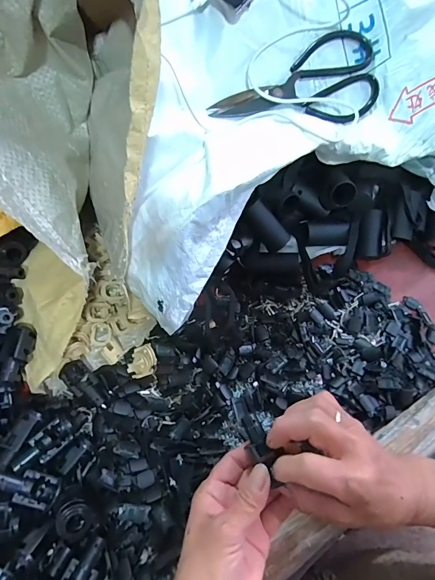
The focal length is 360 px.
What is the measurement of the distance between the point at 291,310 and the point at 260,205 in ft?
0.409

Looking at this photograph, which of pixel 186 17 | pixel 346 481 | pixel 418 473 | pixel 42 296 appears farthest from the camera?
pixel 186 17

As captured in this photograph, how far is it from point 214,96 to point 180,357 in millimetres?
309

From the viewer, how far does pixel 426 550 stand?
0.378 m

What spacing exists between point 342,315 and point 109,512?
1.016 ft

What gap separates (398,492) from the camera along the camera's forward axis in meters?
0.254

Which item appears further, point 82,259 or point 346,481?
point 82,259

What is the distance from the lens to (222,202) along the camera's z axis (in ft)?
1.081

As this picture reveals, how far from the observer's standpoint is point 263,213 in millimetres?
405

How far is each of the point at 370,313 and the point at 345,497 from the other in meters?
0.236

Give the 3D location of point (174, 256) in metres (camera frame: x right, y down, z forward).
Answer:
(-0.040, -0.031, 0.333)

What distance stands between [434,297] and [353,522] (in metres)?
0.305

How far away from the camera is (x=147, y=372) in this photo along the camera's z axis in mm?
372

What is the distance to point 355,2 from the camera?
0.422 metres

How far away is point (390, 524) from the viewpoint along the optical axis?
0.817ft

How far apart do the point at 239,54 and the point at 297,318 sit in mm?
317

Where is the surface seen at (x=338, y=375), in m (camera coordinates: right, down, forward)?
(0.131, 0.093, 0.387)

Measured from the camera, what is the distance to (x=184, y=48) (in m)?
0.402

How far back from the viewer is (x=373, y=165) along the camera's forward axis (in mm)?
437

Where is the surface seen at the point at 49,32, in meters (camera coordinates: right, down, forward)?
(-0.135, -0.206, 0.286)

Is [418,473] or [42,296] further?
[42,296]

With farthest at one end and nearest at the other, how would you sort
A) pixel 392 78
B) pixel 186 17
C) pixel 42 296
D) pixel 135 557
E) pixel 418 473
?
pixel 392 78, pixel 186 17, pixel 42 296, pixel 135 557, pixel 418 473

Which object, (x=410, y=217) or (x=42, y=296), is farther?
(x=410, y=217)
